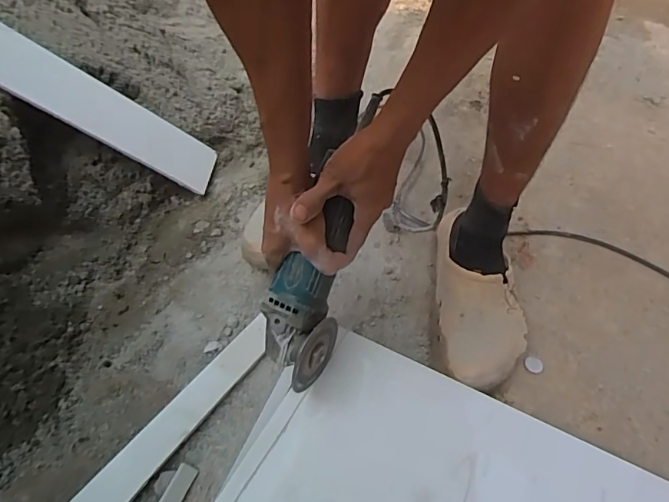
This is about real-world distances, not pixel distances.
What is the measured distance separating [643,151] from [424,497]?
751 millimetres

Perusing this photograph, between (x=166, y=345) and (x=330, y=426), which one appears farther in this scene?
(x=166, y=345)

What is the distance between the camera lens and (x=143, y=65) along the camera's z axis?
0.94 metres

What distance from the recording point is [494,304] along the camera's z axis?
2.012 feet

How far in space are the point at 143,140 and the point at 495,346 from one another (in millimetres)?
663

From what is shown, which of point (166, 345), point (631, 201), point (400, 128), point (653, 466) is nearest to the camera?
point (400, 128)

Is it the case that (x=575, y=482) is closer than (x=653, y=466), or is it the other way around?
(x=575, y=482)

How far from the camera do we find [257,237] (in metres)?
0.71

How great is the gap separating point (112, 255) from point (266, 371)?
0.34 meters

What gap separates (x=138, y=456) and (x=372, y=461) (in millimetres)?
294

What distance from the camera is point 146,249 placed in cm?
79.2

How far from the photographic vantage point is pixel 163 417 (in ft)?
1.99

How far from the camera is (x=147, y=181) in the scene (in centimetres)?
83.7

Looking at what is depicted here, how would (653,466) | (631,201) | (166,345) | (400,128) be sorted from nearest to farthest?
(400,128)
(653,466)
(166,345)
(631,201)

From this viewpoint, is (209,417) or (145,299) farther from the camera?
(145,299)

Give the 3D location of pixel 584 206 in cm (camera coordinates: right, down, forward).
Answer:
(42.2, -7.4, 76.0)

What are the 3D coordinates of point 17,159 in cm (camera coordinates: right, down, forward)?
(-44.4, -12.6, 69.9)

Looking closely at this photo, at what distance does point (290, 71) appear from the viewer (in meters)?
0.41

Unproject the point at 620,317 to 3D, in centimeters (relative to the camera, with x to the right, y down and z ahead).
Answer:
(41.3, 9.7, 63.5)

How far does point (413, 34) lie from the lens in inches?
43.92

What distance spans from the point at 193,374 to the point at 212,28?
2.813 feet

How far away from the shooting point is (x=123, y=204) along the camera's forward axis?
2.683ft

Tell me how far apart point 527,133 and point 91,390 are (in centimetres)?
65.4
